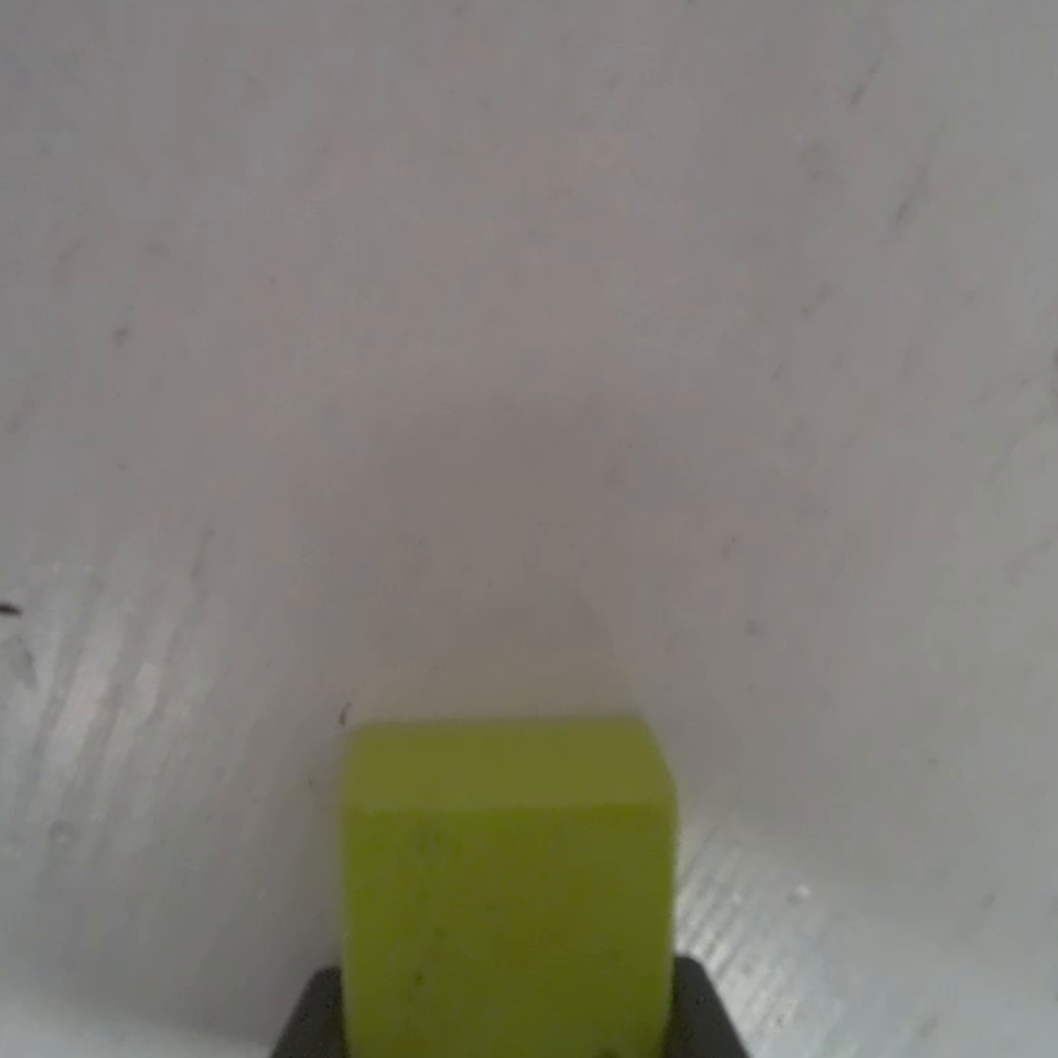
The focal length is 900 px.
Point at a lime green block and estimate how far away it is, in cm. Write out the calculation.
Position in the image: (506, 826)
Endpoints: (343, 976), (669, 976)
Size in pixels = 669 − 343 = 326 px
Actual size ≈ 2.8 cm
Depth = focal length × actual size ÷ size in pixels = 900 × 2.8 ÷ 326 = 7.7 cm
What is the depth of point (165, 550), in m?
0.086
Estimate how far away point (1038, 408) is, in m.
0.086
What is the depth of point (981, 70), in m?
0.079
